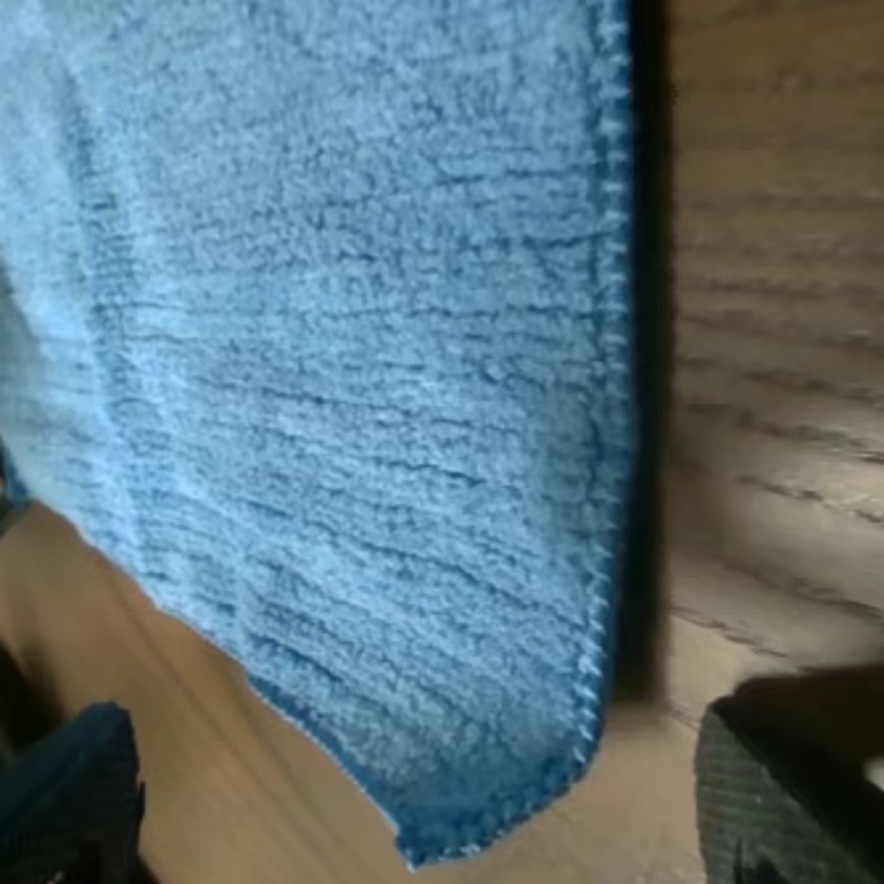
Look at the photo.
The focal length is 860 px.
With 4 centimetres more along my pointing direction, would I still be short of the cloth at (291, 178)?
Yes.
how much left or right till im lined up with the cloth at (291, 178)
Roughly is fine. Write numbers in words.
Left by two centimetres.
